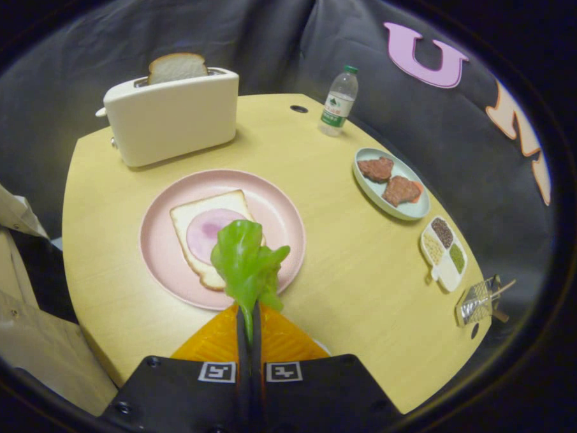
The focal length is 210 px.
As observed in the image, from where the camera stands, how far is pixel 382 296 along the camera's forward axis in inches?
11.03

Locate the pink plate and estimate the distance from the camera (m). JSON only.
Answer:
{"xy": [287, 224], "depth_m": 0.284}

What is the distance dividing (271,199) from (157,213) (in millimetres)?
160

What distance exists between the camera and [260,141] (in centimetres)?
42.2

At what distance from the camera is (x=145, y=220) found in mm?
215

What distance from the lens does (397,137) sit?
557 millimetres

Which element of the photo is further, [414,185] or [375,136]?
[375,136]

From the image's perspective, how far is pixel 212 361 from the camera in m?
0.066

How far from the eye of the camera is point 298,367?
0.200ft

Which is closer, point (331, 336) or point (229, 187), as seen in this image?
point (331, 336)

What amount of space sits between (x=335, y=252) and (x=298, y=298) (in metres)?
0.098

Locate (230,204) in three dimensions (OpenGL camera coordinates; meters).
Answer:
(-0.076, 0.019, -0.266)

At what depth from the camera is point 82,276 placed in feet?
0.544

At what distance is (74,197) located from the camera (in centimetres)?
22.1

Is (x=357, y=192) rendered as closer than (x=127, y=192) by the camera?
No

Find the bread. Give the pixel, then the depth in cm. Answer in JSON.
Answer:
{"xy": [207, 237], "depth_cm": 23.1}

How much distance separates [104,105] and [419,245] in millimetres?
591

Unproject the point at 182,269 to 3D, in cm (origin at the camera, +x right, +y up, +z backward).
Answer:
(-12.3, -7.2, -21.6)

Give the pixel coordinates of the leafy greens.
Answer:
(246, 263)

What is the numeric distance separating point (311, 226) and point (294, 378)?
0.273 metres
